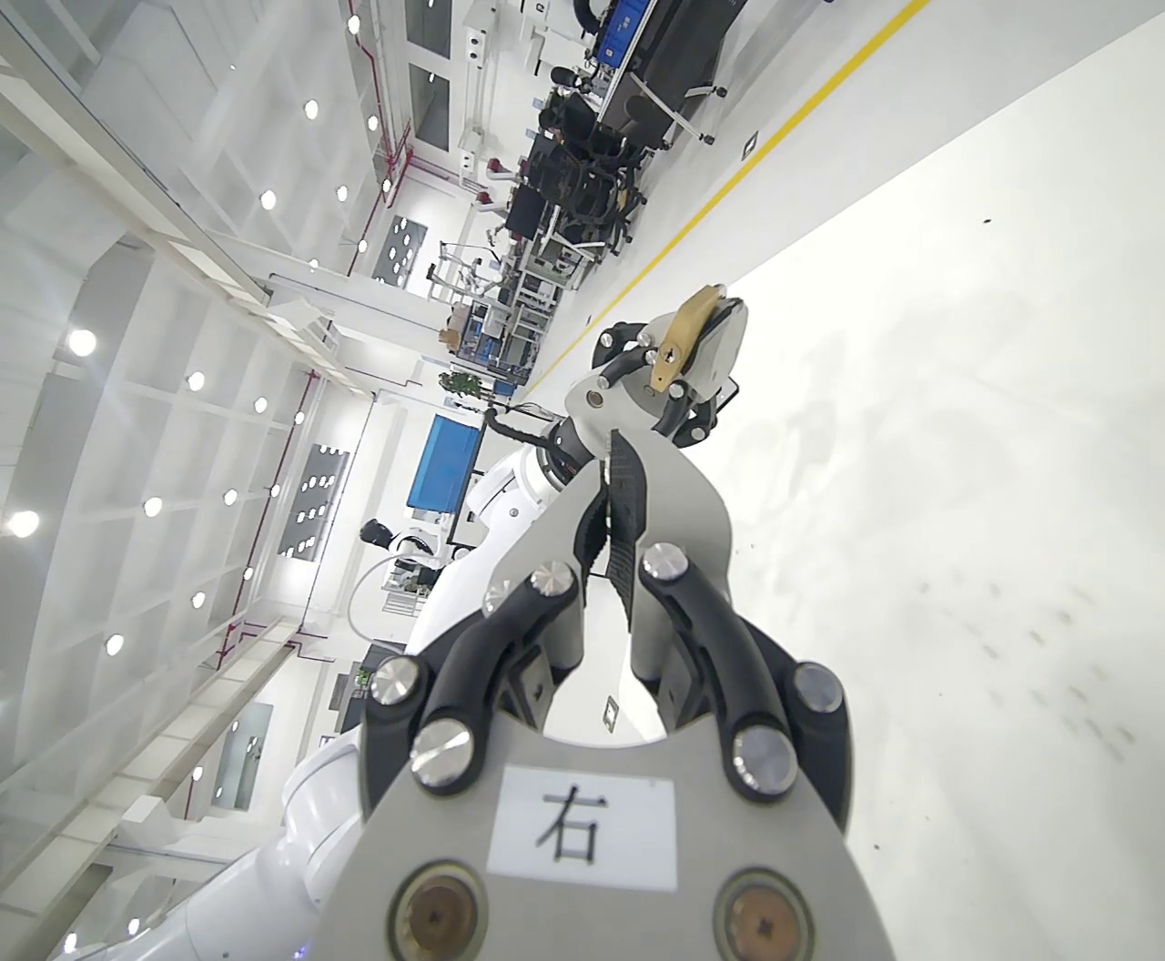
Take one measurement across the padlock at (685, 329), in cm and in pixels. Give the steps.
True span ≈ 5.5 cm
Opposite edges: (653, 388), (710, 285)
Span in pixels = √((710 − 653)² + (388 − 285)²) = 118 px
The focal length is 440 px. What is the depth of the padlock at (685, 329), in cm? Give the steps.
Depth = focal length × true span ÷ span in pixels = 440 × 5.5 ÷ 118 = 20.5 cm
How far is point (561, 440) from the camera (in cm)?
30.7
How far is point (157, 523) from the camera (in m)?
3.609
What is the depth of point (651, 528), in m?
0.099
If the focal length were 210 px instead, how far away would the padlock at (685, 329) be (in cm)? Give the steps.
Depth = focal length × true span ÷ span in pixels = 210 × 5.5 ÷ 118 = 9.8 cm
